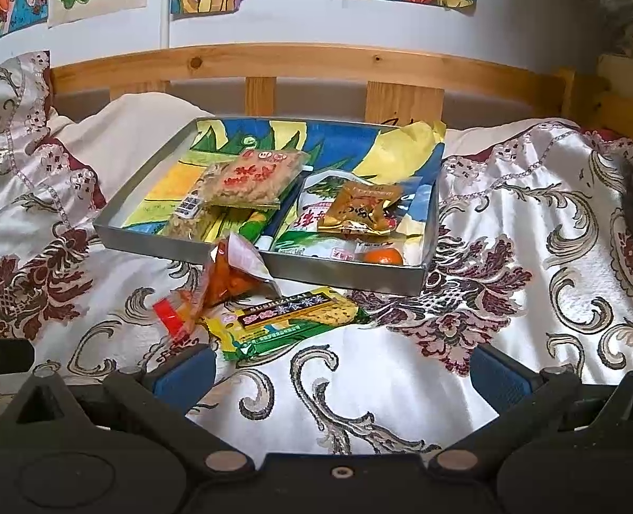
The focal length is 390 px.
Under 45 in from the camera, the spot at 228,56?
A. Yes B. No
A
Which one is more in the foreground, the spot at 493,282 or the spot at 336,23?
A. the spot at 336,23 B. the spot at 493,282
B
Which would the camera see as farther away: the yellow-green packet @ 285,318 or the spot at 137,424?
A. the spot at 137,424 B. the yellow-green packet @ 285,318
B
How far is it from the orange packet @ 232,281 over to the spot at 377,25?
A. 41 in B. 20 in C. 9 in
B
Quick sanity check: the spot at 491,87 more than 10 in out from the camera?
A. Yes B. No
A
closer to camera: the orange packet @ 232,281 or the spot at 377,25?
A. the orange packet @ 232,281 B. the spot at 377,25
A
camera to the spot at 519,129 distance pls
A. 18 in B. 39 in
A
Estimate the real-world distance between the spot at 491,87 and the yellow-green packet @ 285,318.
A. 19 in B. 12 in
A
